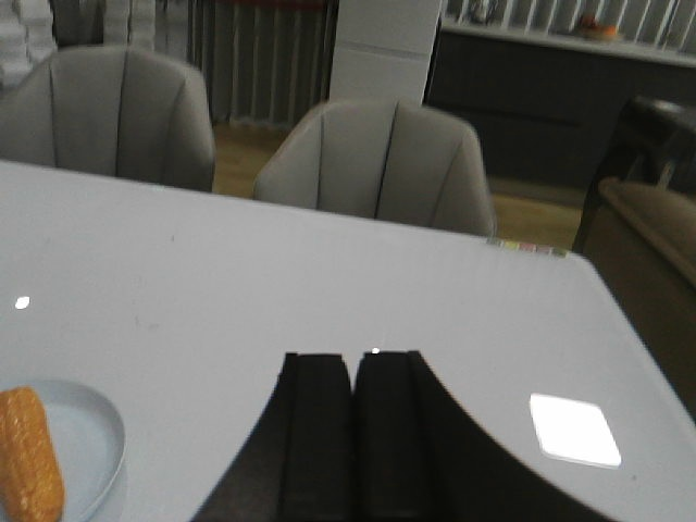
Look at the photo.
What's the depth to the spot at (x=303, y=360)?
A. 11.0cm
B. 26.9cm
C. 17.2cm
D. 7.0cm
A
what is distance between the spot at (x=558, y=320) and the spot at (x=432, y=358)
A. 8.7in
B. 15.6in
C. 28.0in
A
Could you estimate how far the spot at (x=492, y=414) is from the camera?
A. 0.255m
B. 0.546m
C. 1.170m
B
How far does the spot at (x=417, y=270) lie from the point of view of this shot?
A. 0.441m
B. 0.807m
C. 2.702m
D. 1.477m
B
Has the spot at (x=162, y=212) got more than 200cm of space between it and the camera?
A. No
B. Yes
A
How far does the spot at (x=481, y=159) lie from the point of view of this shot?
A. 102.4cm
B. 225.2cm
A
